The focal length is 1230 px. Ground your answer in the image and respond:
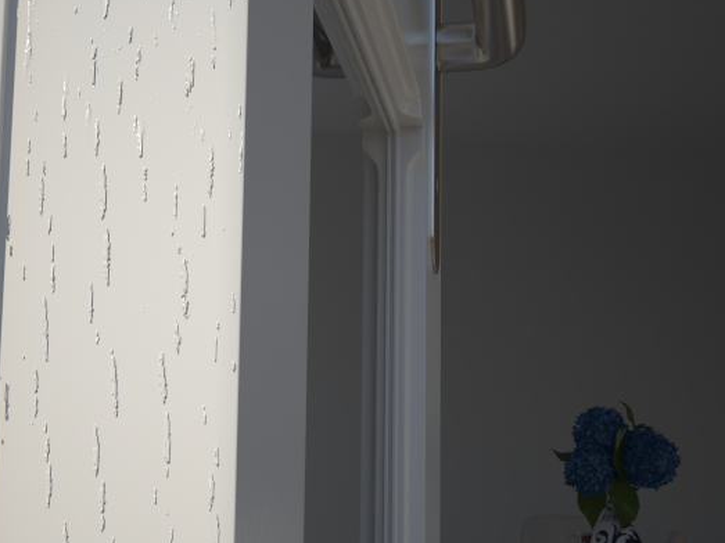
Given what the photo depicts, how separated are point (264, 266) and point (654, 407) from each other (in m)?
5.67

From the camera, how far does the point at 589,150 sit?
597 centimetres

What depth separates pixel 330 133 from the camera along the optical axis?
5.74 m

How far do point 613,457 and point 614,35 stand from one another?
253 centimetres

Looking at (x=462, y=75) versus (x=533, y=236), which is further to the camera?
(x=533, y=236)

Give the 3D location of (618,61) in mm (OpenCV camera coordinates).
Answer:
(990, -809, 4902)

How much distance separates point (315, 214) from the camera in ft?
18.5

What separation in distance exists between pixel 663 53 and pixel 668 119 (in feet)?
2.61

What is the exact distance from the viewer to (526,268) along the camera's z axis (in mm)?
5790

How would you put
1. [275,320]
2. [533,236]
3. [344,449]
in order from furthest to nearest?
[533,236] > [344,449] > [275,320]

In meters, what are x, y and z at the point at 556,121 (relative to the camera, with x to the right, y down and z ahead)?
(0.86, -0.66, 5.59)

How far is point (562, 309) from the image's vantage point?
5.79m

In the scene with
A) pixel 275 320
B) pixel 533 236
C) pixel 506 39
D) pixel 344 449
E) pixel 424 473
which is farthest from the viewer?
pixel 533 236

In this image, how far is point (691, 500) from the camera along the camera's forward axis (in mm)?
5722

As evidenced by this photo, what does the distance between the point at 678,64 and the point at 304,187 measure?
4.79m

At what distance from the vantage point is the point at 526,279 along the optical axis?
5778 mm

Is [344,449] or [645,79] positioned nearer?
[645,79]

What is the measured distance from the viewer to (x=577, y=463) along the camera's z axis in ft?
8.32

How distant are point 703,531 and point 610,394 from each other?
763 millimetres

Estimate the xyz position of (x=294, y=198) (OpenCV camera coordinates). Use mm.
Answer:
(-20, -21, 359)

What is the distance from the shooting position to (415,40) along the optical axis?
27.4 inches

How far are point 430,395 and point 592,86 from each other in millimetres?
4588

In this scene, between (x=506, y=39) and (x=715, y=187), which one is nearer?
(x=506, y=39)
